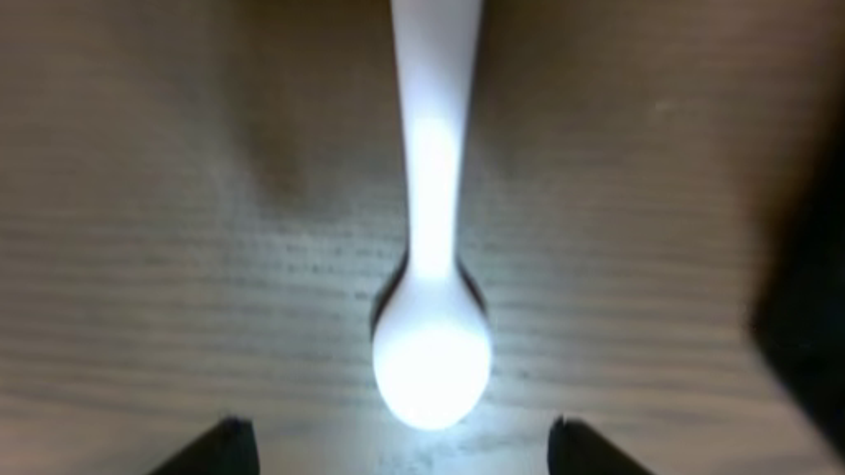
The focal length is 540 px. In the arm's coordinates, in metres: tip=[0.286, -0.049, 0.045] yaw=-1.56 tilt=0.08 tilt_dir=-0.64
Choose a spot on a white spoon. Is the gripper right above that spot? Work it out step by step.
White spoon: at (430, 330)
Going straight down, the gripper lands at: (383, 307)
Offset right in the image ≈ 0.012 m
Offset up in the image ≈ -0.005 m
Image right, in the arm's axes = (cos(yaw), sin(yaw)) = (cos(-1.56), sin(-1.56)) = (0.011, -1.000)
Image up, in the arm's axes = (-sin(yaw), cos(yaw)) = (1.000, 0.011)
Move = offset right × image right + offset up × image up = 0.012 × (0.011, -1.000) + (-0.005) × (1.000, 0.011) = (-0.005, -0.012) m
New position = tip + move = (0.286, -0.049) + (-0.005, -0.012) = (0.281, -0.061) m
Length of the move = √((-0.005)² + (-0.012)²) = 0.013 m
Lined up (within 0.02 m)? 0.013 < 0.02, so yes
